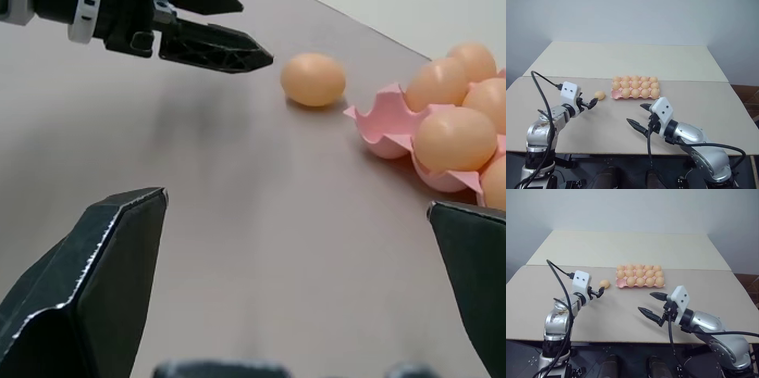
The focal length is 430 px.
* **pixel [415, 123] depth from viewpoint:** 283mm
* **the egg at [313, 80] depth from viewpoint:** 313mm
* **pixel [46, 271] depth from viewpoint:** 63mm
